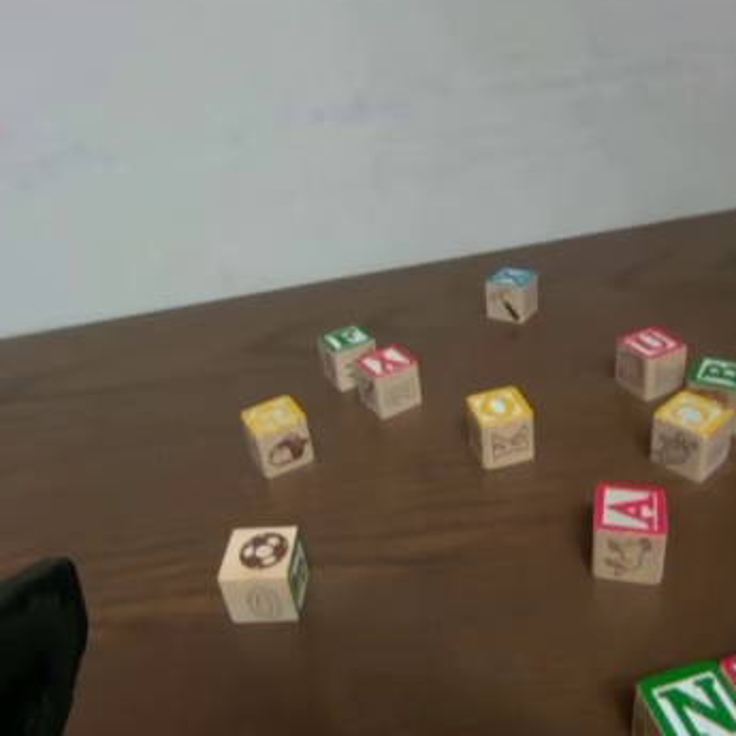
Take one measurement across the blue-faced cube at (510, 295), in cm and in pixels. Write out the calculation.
Physical span: about 4.0 cm
Edge pixels: (510, 267), (510, 321)
Span in pixels = 321 - 267 = 54 px
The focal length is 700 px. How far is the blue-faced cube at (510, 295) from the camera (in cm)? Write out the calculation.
Depth = focal length * physical span / span in pixels = 700 * 4.0 / 54 = 51.9 cm
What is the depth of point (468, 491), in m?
0.37
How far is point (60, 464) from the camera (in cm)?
42.9
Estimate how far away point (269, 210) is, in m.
0.59
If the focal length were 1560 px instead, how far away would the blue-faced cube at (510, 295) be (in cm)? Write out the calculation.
Depth = focal length * physical span / span in pixels = 1560 * 4.0 / 54 = 115.6 cm
